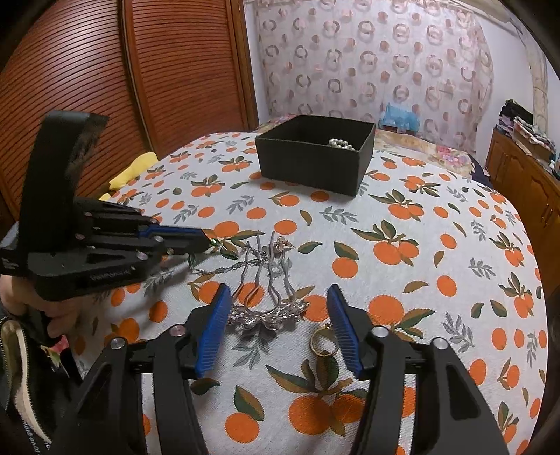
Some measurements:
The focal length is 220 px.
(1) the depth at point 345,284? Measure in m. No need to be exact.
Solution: Estimated at 0.16 m.
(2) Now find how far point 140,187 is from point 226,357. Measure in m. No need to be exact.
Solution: 0.34 m or so.
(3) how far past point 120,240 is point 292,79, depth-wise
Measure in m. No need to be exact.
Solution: Point 292,79 is farther by 1.66 m.
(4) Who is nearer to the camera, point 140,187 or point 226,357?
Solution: Point 226,357 sits closer.
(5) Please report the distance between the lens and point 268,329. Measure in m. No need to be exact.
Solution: It's roughly 0.14 m from the lens.
